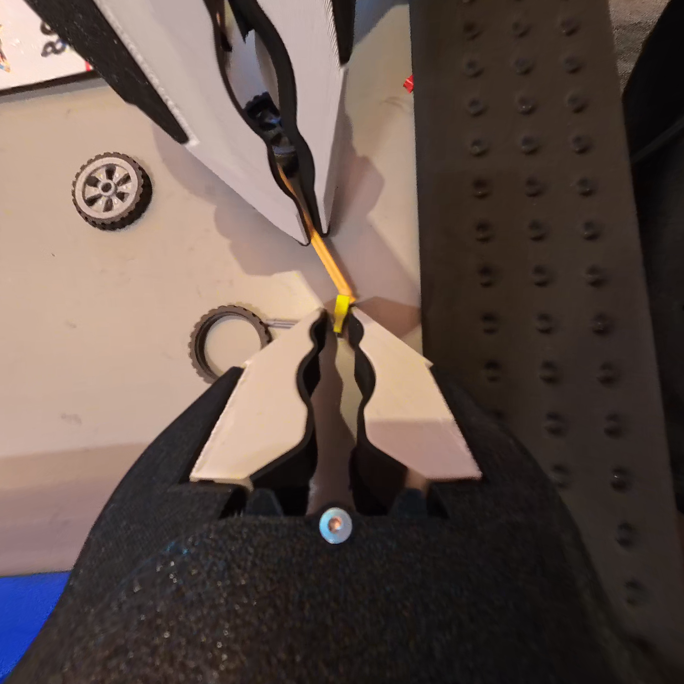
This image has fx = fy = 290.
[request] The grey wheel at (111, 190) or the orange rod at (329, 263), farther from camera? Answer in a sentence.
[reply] Of the grey wheel at (111, 190) and the orange rod at (329, 263), the more remote from the camera is the grey wheel.
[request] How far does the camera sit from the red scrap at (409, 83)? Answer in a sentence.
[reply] The distance between the lens and the red scrap at (409, 83) is 16.8 centimeters.
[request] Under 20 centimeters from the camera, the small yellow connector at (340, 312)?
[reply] yes
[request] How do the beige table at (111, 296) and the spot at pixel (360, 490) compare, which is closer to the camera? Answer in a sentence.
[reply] Checking the beige table at (111, 296) against the spot at pixel (360, 490), the one with less depth is the spot at pixel (360, 490).
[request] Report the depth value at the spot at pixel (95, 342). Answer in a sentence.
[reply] Along the camera's viewing axis, the spot at pixel (95, 342) is 16.5 centimeters out.
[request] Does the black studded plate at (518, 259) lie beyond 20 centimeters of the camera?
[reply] no
